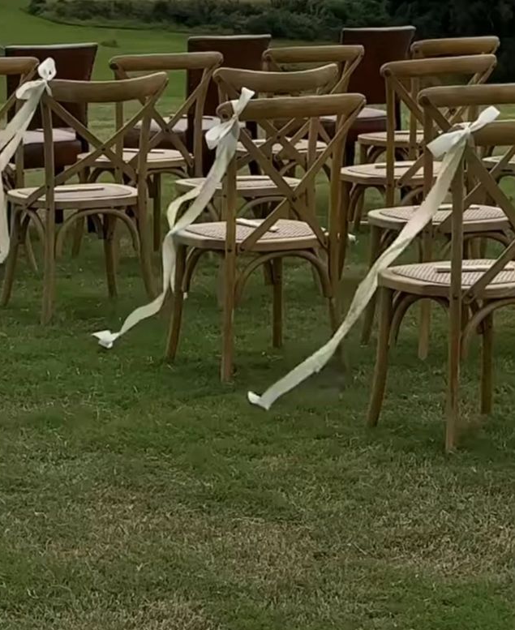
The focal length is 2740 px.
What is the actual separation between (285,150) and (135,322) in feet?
3.21

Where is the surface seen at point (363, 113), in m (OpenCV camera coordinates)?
(0.52, -0.99, 13.41)

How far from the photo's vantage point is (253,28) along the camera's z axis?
315 cm

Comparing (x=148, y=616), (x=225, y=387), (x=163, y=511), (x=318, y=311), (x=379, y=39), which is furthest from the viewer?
(x=318, y=311)

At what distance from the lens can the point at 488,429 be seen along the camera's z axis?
24.1 ft

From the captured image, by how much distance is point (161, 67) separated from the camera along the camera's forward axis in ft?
35.7

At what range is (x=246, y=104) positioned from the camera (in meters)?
7.51

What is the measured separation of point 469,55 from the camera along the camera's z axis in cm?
294

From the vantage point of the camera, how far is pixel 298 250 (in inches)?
331

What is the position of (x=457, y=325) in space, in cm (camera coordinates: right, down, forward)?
(50, 3, 684)

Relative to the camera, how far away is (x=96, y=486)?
666 cm

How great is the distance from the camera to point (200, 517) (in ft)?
20.6

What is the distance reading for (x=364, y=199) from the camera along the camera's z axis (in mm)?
13110

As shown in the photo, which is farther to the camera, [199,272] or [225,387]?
[199,272]

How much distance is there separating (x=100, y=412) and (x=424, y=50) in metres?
4.11

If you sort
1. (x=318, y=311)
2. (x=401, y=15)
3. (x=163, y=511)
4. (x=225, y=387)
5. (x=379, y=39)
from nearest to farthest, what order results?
(x=401, y=15) < (x=379, y=39) < (x=163, y=511) < (x=225, y=387) < (x=318, y=311)

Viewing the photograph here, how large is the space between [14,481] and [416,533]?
3.90ft

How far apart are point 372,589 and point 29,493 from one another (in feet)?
4.47

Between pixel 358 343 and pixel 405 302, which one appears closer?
pixel 405 302

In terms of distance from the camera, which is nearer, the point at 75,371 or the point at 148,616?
the point at 148,616

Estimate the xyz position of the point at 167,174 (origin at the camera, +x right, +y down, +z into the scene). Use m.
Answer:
(-0.42, -0.66, 12.84)

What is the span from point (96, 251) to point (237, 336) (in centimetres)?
314

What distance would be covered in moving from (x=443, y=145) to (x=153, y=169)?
5.94 meters
